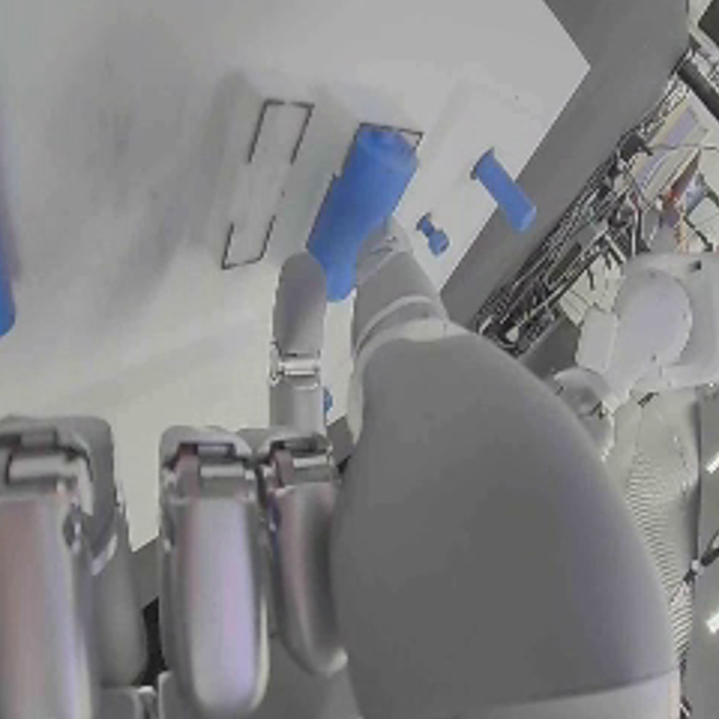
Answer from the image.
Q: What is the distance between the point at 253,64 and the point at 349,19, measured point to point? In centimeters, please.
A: Best guess: 3.4 centimeters.
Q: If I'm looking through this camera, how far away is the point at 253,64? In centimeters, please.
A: Roughly 10.4 centimeters.
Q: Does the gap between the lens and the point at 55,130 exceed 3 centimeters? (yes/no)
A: Yes
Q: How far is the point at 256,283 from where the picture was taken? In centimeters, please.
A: 18.2 centimeters.
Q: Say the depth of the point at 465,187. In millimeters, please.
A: Close to 253 millimeters.
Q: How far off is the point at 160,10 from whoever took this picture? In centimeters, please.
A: Around 7.6 centimeters.
